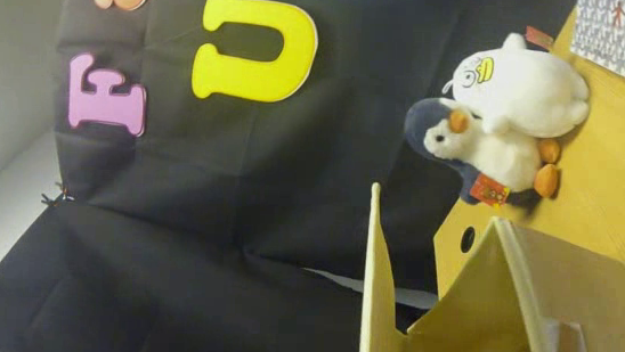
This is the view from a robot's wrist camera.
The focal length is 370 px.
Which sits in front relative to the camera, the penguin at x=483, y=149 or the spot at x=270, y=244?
penguin at x=483, y=149

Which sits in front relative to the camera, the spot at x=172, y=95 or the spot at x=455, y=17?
spot at x=455, y=17

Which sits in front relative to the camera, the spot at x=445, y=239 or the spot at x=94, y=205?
spot at x=445, y=239

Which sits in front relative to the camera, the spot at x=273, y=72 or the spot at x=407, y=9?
spot at x=407, y=9

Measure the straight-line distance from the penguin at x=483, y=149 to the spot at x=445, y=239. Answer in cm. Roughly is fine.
40

